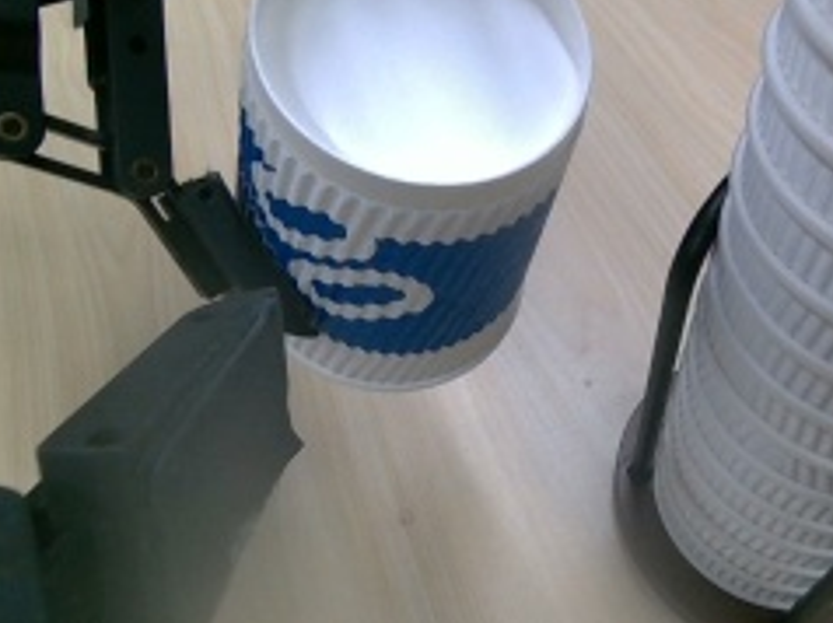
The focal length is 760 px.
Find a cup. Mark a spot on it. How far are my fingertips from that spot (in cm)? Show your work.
Where the fingertips would meet: pixel (570, 327), depth ≈ 11.2 cm
Cup: pixel (414, 54), depth ≈ 13.1 cm
Ahead = object depth - fingertip depth = 13.1 - 11.2 = 1.9 cm
Right of the fingertips ≈ -2.5 cm
Down from the fingertips ≈ -4.6 cm
Distance = √(ahead² + right² + down²) = √(1.9² + (-2.5)² + (-4.6)²) = 5.6 cm
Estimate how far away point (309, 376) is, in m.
0.301
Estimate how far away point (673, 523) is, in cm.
23.7
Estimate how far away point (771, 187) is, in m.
0.135
